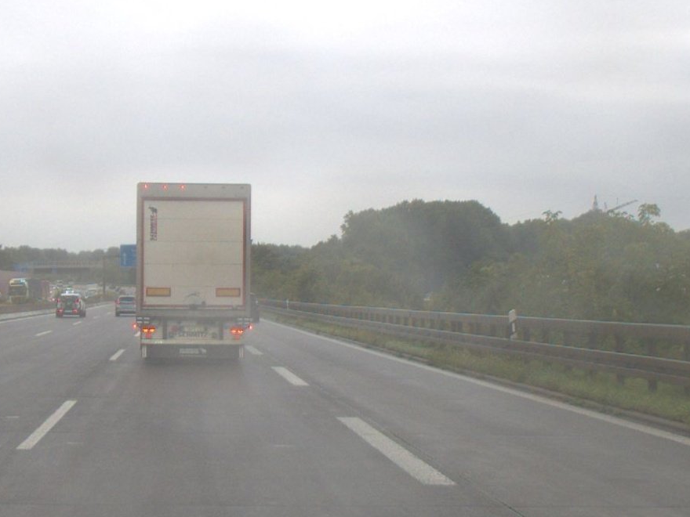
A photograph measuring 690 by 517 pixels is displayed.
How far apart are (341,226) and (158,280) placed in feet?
13.6

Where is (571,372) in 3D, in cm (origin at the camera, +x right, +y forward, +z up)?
(380, 2199, -185)

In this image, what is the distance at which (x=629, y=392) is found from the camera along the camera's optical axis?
18114 mm

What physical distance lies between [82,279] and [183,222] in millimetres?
2484

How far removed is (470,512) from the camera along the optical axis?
30.5ft

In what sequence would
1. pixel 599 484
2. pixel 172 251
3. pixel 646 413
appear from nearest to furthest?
pixel 599 484, pixel 646 413, pixel 172 251

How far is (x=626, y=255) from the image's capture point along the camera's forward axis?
35.0 meters

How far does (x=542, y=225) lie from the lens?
38540 millimetres

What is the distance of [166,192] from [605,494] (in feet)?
60.3

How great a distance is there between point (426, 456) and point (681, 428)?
466cm

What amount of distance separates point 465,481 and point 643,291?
1002 inches

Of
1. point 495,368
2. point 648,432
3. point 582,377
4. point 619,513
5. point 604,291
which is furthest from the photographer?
point 604,291

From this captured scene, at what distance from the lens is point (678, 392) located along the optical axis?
59.3ft

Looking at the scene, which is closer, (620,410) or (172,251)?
(620,410)

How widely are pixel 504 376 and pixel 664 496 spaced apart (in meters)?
13.9

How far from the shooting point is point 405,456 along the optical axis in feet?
41.2

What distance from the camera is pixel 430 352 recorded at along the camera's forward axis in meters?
32.0

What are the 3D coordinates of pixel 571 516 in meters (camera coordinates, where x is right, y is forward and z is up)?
(1.59, 9.12, -1.74)

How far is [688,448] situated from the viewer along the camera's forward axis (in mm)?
13679

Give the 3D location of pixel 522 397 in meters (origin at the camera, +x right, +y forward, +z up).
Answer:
(2.74, 20.04, -2.07)

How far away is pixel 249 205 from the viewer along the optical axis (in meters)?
27.8

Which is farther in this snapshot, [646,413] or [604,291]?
[604,291]

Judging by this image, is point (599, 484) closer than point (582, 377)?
Yes
